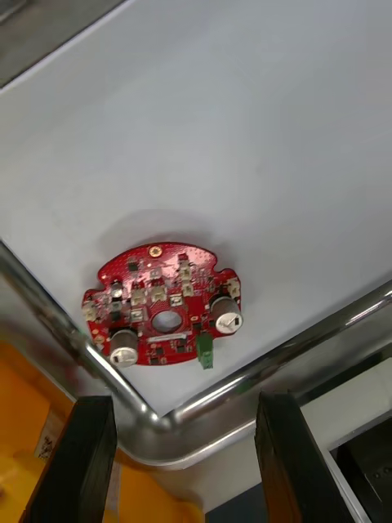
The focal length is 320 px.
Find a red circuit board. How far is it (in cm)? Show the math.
Pixel: (189, 282)
Edge pixels: (82, 306), (240, 300)
Span in pixels = √((240 - 82)² + (306 - 300)²) = 158 px
Actual span ≈ 9.0 cm
Depth = focal length × actual span / span in pixels = 320 × 9.0 / 158 = 18.2 cm
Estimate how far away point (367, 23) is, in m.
0.157
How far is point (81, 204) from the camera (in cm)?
16.9
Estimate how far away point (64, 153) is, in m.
0.160
